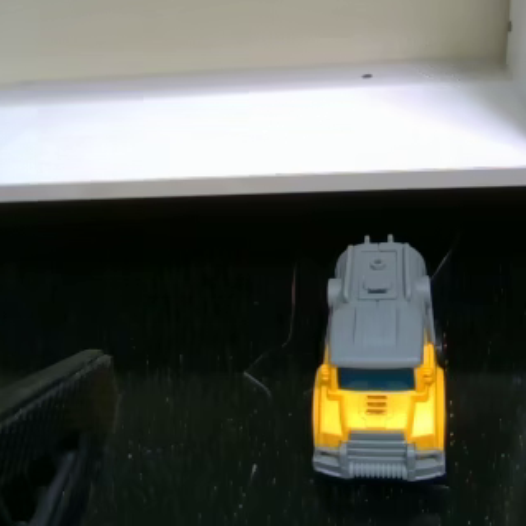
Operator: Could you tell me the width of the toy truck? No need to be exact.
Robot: Approximately 49 mm.
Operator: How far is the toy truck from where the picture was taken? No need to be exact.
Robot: I'd say 219 mm.
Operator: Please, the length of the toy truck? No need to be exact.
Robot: Maybe 108 mm.
